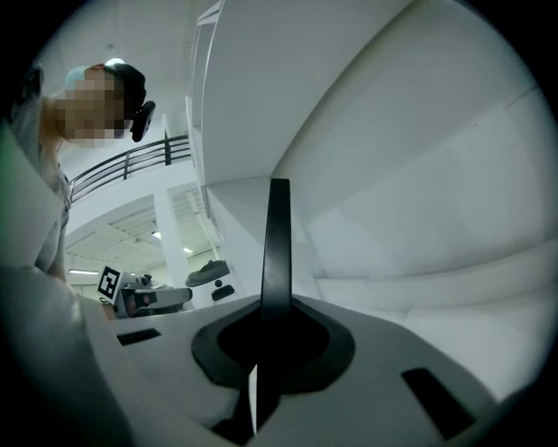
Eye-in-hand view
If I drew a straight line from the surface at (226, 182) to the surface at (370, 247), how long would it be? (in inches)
Estimated: 17.8 in.
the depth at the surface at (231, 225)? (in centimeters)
36.1 cm or so.
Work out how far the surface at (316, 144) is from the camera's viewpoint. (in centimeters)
Roughly 30.5 cm.
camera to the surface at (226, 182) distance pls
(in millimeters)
The surface at (226, 182) sits about 392 mm away.
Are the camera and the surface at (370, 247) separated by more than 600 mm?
No
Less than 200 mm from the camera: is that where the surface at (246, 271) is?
No
